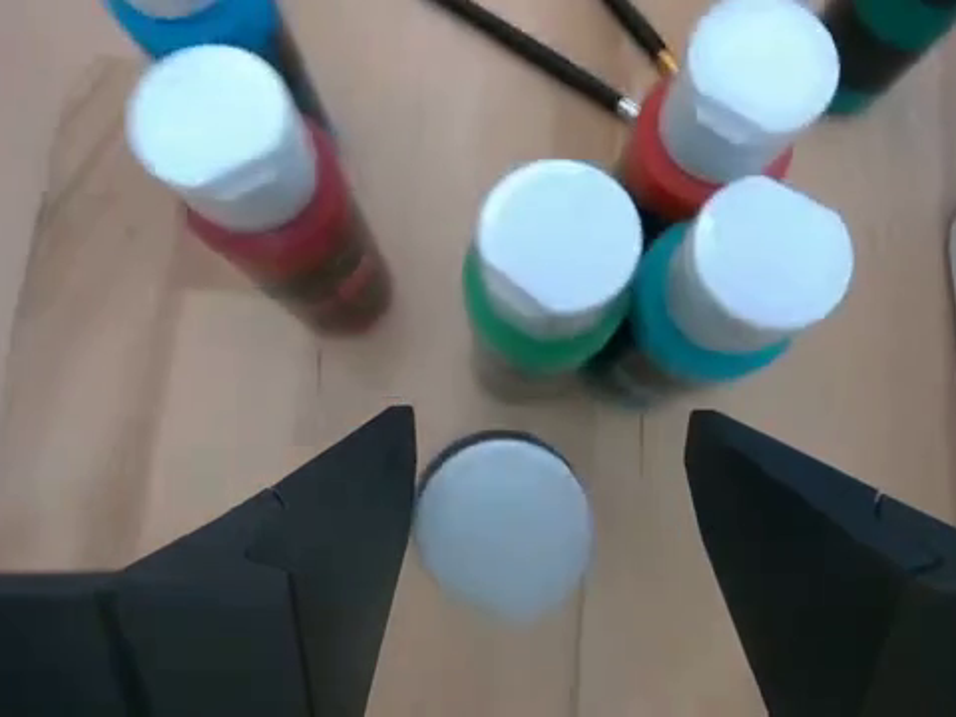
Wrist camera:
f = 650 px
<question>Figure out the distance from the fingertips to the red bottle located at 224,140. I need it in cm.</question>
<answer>7.8 centimetres</answer>
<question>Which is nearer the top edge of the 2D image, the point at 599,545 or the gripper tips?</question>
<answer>The gripper tips</answer>
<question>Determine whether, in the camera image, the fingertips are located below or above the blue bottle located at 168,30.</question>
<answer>Below</answer>
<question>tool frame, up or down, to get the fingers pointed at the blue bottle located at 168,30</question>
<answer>Up</answer>
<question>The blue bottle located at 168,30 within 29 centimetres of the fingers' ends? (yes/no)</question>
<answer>Yes</answer>
